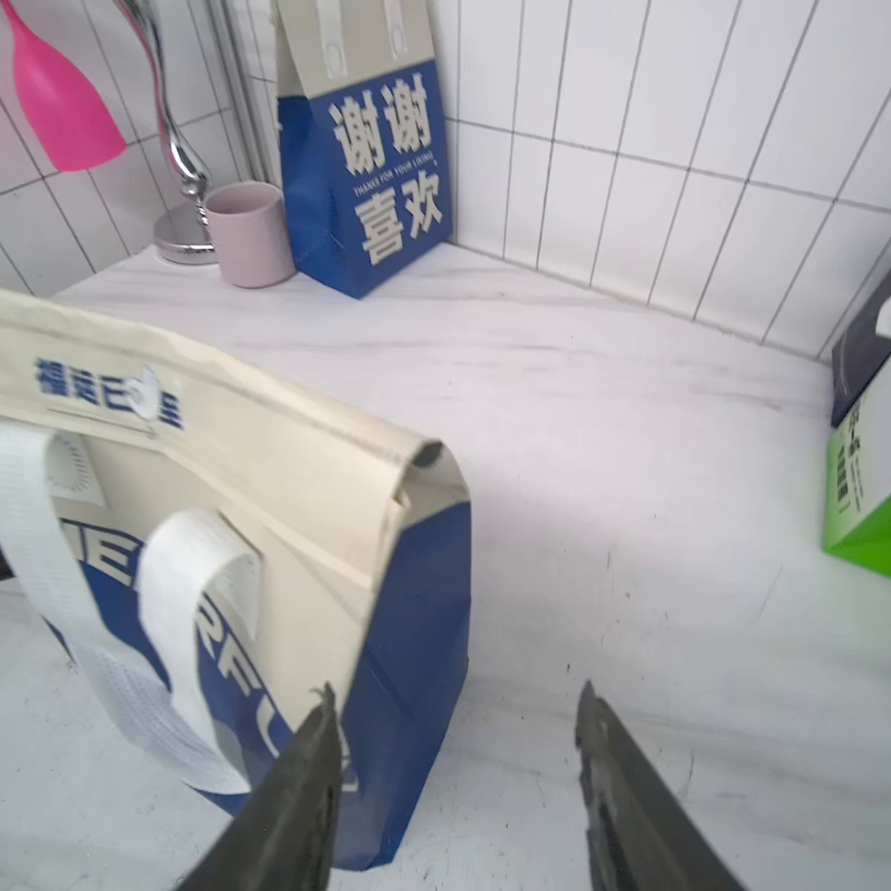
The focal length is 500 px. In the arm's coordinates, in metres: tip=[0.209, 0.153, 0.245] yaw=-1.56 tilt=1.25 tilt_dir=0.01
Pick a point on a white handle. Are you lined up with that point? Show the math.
White handle: at (7, 453)
Going straight down, the gripper lands at: (447, 885)
Offset right in the image ≈ -0.133 m
Offset up in the image ≈ 0.069 m
Image right, in the arm's axes = (cos(yaw), sin(yaw)) = (cos(-1.56), sin(-1.56)) = (0.011, -1.000)
Image up, in the arm's axes = (-sin(yaw), cos(yaw)) = (1.000, 0.011)
Move = offset right × image right + offset up × image up = -0.133 × (0.011, -1.000) + 0.069 × (1.000, 0.011) = (0.068, 0.134) m
New position = tip + move = (0.209, 0.153) + (0.068, 0.134) = (0.277, 0.287) m
Distance to move = √(0.068² + 0.134²) = 0.150 m
Lined up (within 0.02 m)? 0.150 ≥ 0.02, so no
